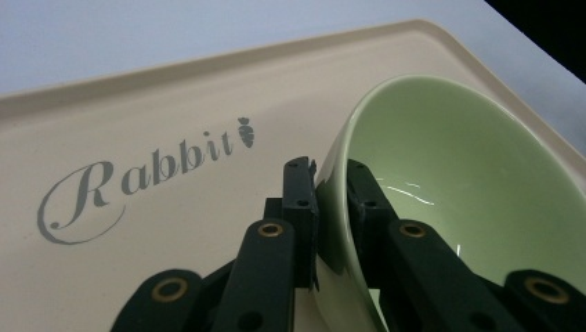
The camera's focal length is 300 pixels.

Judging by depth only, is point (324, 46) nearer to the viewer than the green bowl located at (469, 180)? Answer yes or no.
no
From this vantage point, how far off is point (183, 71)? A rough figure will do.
Along the camera's viewing axis, point (183, 71) is 16 cm out.
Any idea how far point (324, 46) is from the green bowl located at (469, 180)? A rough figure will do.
Going straight from point (324, 46) to the green bowl located at (469, 180) covers 14 cm.
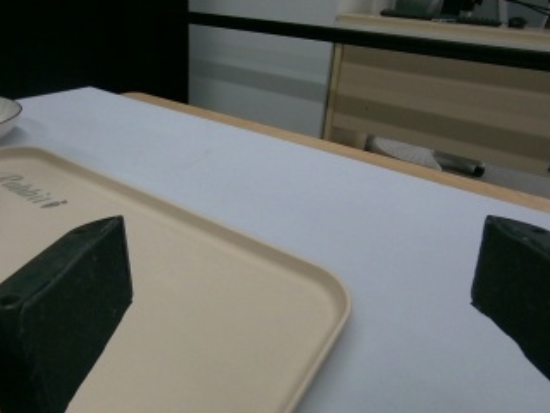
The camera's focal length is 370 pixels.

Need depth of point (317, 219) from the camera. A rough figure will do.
The camera depth at point (317, 219) is 32 cm.
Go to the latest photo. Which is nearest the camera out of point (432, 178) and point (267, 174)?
When point (432, 178) and point (267, 174) are compared by distance to the camera, the closer is point (267, 174).
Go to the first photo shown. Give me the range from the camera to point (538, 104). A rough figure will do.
The image puts point (538, 104) at a depth of 31 cm.
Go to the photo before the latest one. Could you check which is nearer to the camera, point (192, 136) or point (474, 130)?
Comparing point (192, 136) and point (474, 130), the smaller distance from the camera belongs to point (474, 130).
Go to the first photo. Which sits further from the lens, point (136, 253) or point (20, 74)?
For point (20, 74) versus point (136, 253), the deeper object is point (20, 74).
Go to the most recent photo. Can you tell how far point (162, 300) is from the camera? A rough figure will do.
The camera sees point (162, 300) at a depth of 22 cm.
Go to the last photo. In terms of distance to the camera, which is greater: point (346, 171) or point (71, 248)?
From the camera's viewpoint, the farther of point (346, 171) and point (71, 248) is point (346, 171).
